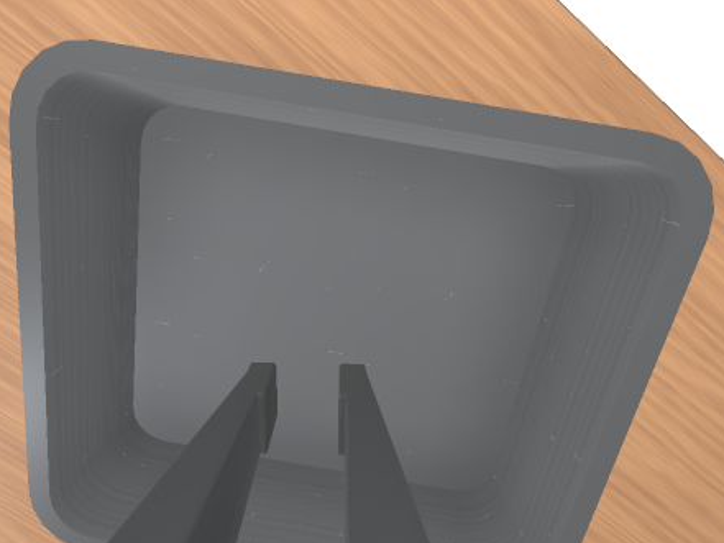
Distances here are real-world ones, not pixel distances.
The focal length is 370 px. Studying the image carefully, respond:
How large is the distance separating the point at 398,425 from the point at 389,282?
73 millimetres

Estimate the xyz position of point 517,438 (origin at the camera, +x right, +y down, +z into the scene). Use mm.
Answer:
(68, 75, 174)

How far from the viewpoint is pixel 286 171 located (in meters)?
0.15

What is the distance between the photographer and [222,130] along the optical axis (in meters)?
0.15

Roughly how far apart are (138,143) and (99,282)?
5.9cm

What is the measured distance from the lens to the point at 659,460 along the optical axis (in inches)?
7.72

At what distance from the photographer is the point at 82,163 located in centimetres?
11.8

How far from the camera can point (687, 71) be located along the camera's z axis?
82.8cm

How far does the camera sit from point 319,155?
0.15 m

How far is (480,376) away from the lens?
0.18 m

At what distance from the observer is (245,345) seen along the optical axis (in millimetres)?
173

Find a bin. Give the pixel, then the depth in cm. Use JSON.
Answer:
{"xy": [327, 271], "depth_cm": 16.5}

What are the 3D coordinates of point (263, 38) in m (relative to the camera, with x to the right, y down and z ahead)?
(-0.039, -0.091, 0.143)
